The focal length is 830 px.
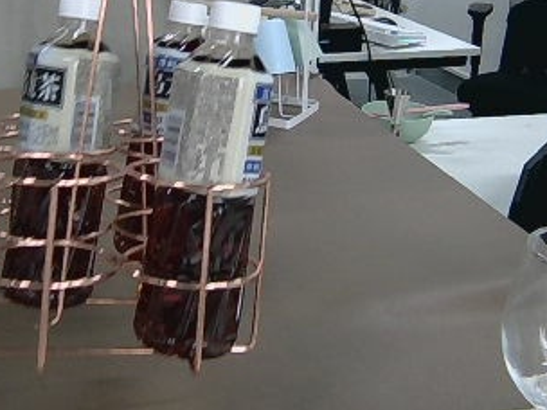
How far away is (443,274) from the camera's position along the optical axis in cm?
87.2

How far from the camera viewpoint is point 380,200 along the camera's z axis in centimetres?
104.0

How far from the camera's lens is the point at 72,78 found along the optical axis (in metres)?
0.499

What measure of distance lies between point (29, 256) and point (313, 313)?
35.3 centimetres

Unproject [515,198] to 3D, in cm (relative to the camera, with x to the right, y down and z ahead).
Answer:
(29.0, -0.9, 103.1)

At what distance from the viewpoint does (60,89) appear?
49.8cm

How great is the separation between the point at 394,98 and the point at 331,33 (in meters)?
0.831

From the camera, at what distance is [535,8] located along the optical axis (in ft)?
10.733

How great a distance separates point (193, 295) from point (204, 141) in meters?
0.094

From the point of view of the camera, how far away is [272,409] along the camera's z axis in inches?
25.67

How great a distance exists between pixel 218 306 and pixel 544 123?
1.365 meters

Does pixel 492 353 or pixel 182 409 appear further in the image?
pixel 492 353

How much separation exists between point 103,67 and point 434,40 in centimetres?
204.7

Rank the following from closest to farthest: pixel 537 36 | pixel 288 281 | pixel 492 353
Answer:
pixel 492 353
pixel 288 281
pixel 537 36

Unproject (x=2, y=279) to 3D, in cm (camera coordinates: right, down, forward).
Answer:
(-16.1, 4.5, 49.1)

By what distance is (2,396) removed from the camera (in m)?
0.649

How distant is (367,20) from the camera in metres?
2.548

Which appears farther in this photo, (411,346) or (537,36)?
(537,36)

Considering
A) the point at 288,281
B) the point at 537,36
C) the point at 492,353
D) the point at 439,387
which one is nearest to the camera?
the point at 439,387

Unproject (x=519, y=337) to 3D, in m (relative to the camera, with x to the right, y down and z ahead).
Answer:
(0.134, 0.071, 0.478)

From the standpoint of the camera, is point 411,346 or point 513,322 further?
point 411,346

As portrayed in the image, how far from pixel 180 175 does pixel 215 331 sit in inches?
3.93

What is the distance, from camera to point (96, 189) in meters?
0.517
